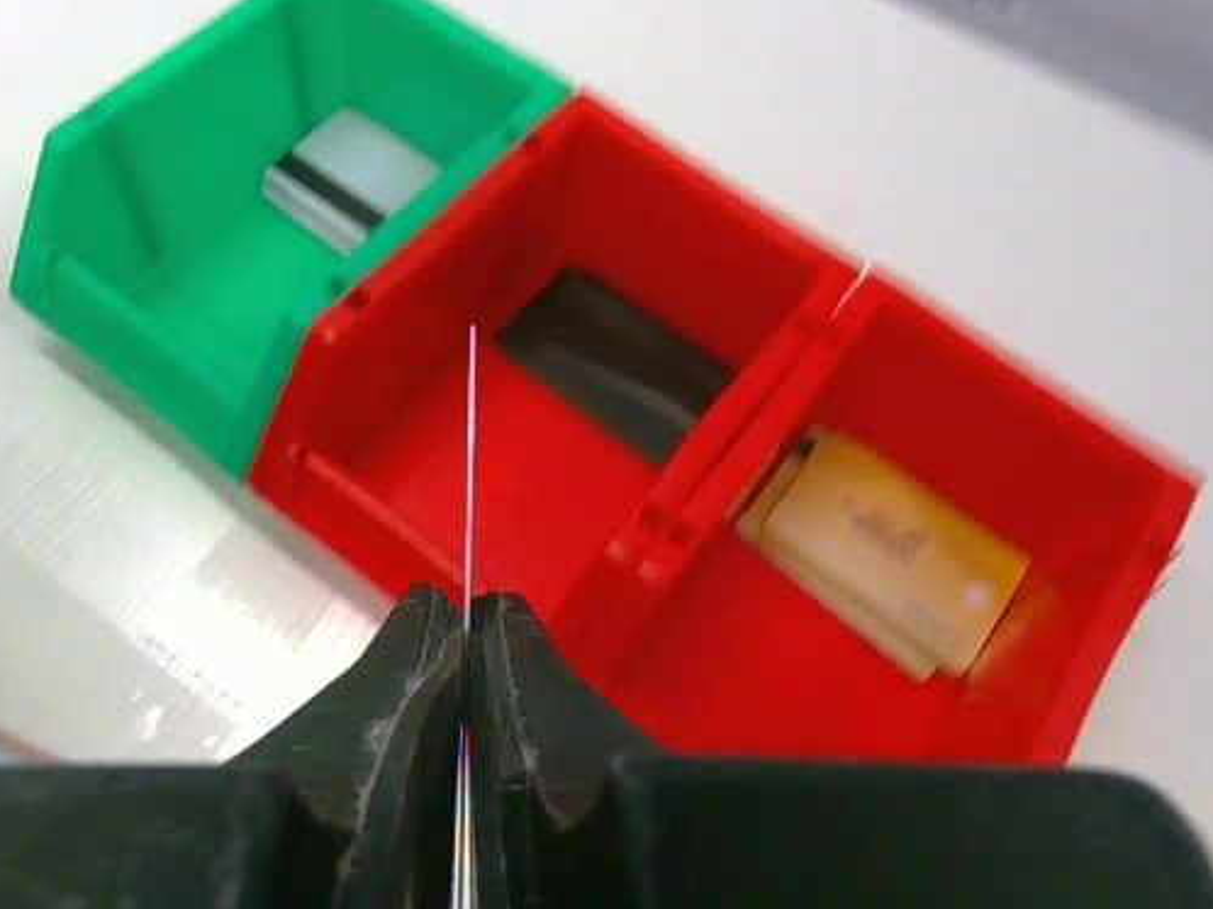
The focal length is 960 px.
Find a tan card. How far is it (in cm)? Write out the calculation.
Location: (895, 551)
Opposite edges: (792, 480), (994, 620)
Size in pixels = √((994 - 792)² + (620 - 480)²) = 246 px
Real size ≈ 8.3 cm
Distance from the camera = focal length × real size / size in pixels = 960 × 8.3 / 246 = 32.4 cm
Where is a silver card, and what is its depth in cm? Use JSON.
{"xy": [354, 169], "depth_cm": 40.1}
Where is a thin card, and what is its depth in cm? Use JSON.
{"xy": [471, 454], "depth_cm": 34.8}
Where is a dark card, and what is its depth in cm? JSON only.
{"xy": [615, 361], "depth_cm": 36.8}
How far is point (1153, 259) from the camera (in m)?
0.429
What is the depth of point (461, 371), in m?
0.366
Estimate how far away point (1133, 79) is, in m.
0.474
